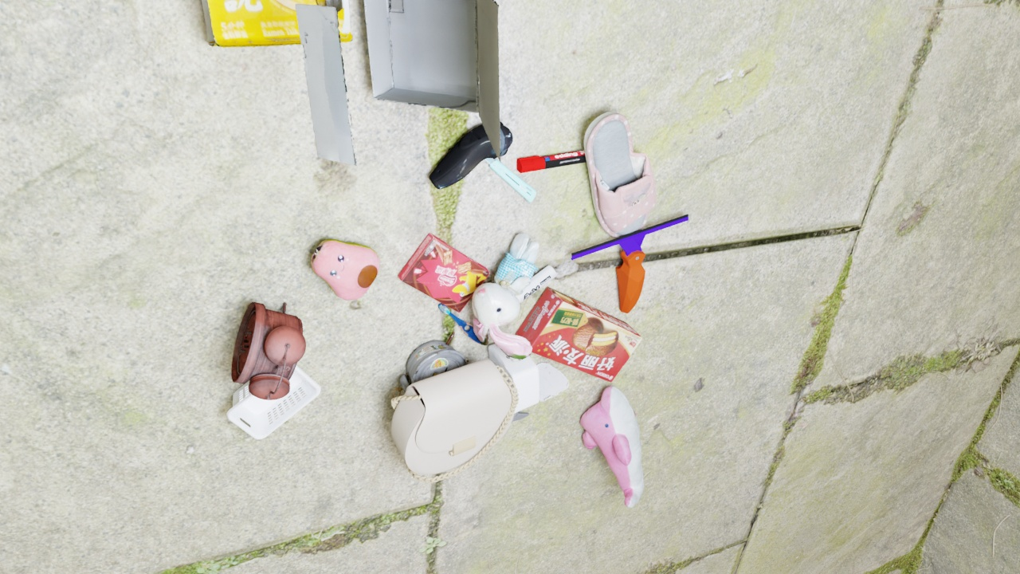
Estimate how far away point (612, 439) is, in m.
1.477
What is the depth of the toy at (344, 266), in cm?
109.5
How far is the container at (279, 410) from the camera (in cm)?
114.8
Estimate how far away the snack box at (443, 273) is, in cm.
120.0
